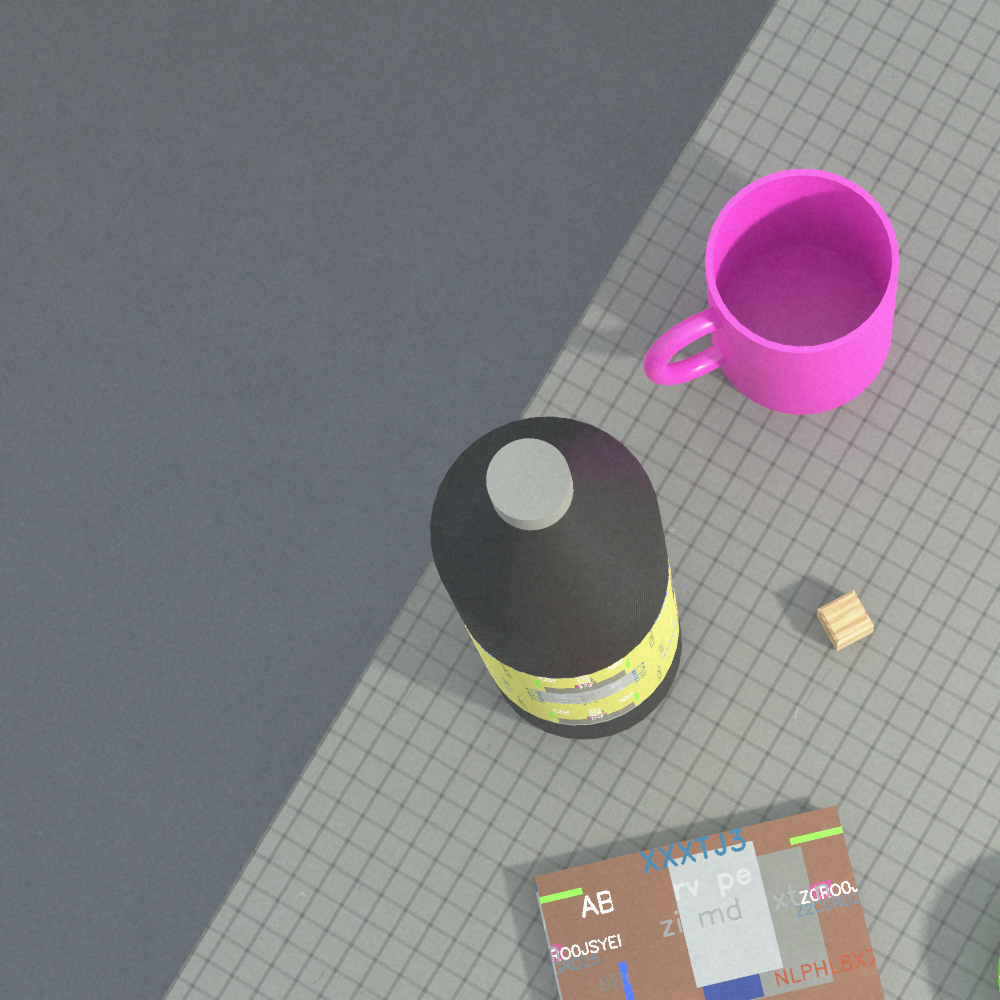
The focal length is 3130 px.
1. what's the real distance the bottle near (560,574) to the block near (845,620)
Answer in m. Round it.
0.3
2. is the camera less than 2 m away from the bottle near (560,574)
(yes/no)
Yes.
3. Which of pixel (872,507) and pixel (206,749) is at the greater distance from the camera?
pixel (206,749)
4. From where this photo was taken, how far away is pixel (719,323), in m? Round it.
1.4
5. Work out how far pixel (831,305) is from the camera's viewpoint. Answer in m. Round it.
1.4
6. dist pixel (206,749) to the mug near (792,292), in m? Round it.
1.0
